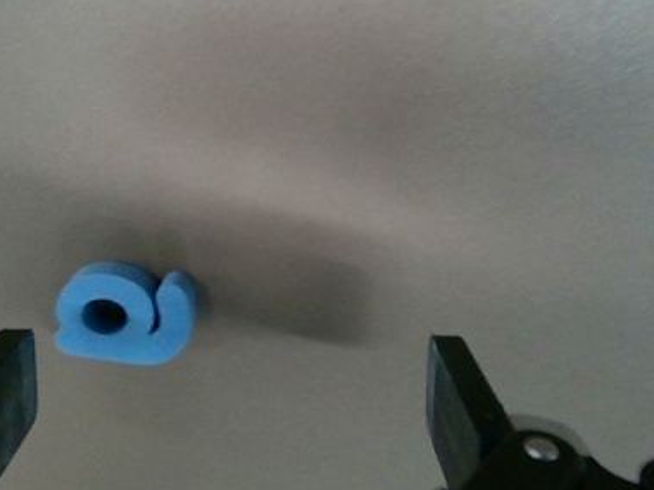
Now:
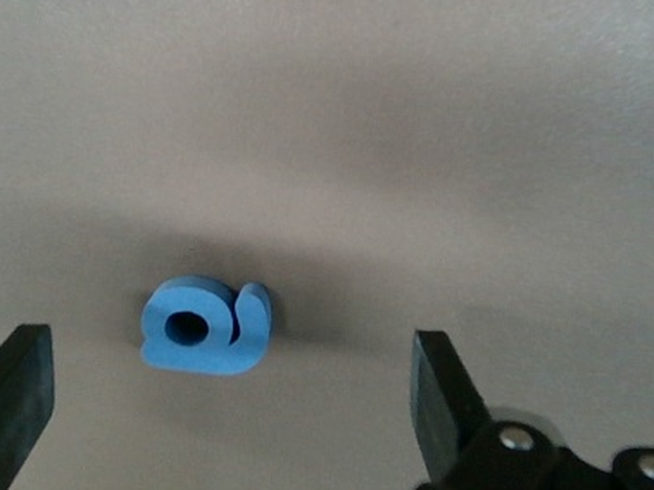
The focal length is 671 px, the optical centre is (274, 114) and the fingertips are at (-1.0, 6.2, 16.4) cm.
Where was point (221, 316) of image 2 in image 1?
[141, 305]
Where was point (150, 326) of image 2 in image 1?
[66, 313]
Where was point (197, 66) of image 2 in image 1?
[127, 41]
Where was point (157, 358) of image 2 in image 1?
[73, 345]
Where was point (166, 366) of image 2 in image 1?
[82, 354]
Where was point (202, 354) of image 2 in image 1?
[121, 343]
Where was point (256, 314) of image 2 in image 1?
[178, 305]
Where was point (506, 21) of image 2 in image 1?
[456, 14]
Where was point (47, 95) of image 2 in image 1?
out of view
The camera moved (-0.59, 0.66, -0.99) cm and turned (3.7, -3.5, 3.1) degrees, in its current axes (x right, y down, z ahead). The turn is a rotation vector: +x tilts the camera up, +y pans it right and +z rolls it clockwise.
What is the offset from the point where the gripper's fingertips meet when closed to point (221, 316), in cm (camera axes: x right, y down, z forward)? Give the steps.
Match in image 1: (141, 305)
Lens distortion: small
With the camera's turn undone = (141, 305) rotated by (-3.7, 3.5, -3.1) degrees = (193, 357)
Parallax in y = 357 − 316 = 41 px
Pixels from centre = 357 − 114 = 243 px
Depth = (focal length × move down − pixels from centre × move ahead) ÷ parallax = (671 × 0.66 − 243 × (-0.99)) ÷ 41 = (442.86 − (-240.57)) ÷ 41 = 683.43 ÷ 41 = 16.7 cm
Right of the camera = (x − centre x) × depth ÷ focal length = (221 − 274) × 16.7 ÷ 671 = -1.3 cm
Down from the camera = (y − centre y) × depth ÷ focal length = (316 − 114) × 16.7 ÷ 671 = 5.0 cm
From the fingertips = (right, down, depth) − fingertips = (-1.3, 5.0, 16.7) − (-1.0, 6.2, 16.4) = (-0.3, -1.2, 0.3) cm
Between the fingers? maybe
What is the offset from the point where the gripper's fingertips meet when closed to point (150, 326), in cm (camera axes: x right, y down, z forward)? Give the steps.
Match in image 1: (66, 313)
Lens distortion: small
With the camera's turn undone = (66, 313) rotated by (-3.7, 3.5, -3.1) degrees = (118, 367)
Parallax in y = 367 − 326 = 41 px
Pixels from centre = 367 − 114 = 253 px
Depth = (focal length × move down − pixels from centre × move ahead) ÷ parallax = (671 × 0.66 − 253 × (-0.99)) ÷ 41 = (442.86 − (-250.47)) ÷ 41 = 693.33 ÷ 41 = 16.9 cm
Right of the camera = (x − centre x) × depth ÷ focal length = (150 − 274) × 16.9 ÷ 671 = -3.1 cm
Down from the camera = (y − centre y) × depth ÷ focal length = (326 − 114) × 16.9 ÷ 671 = 5.3 cm
From the fingertips = (right, down, depth) − fingertips = (-3.1, 5.3, 16.9) − (-1.0, 6.2, 16.4) = (-2.1, -0.9, 0.5) cm
Between the fingers? maybe
